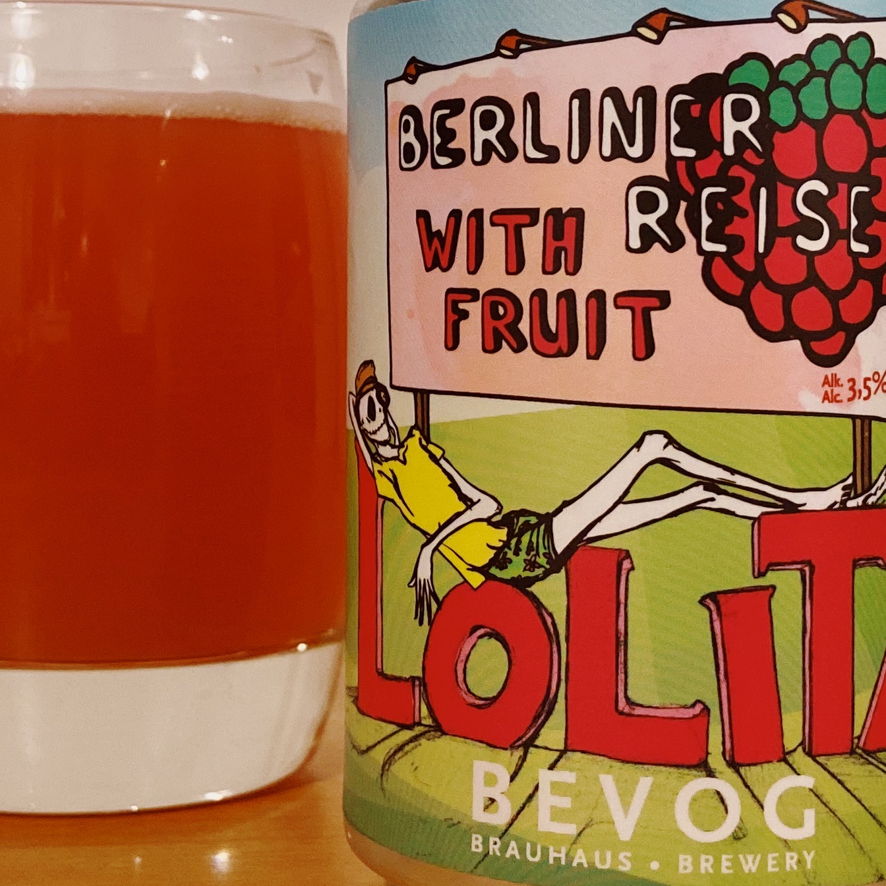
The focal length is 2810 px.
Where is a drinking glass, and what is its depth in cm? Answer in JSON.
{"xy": [78, 397], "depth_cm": 34.0}
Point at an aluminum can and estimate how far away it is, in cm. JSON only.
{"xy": [656, 385], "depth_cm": 27.8}
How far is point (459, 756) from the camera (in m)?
0.289
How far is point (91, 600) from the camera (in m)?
0.340
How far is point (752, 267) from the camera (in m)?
0.278
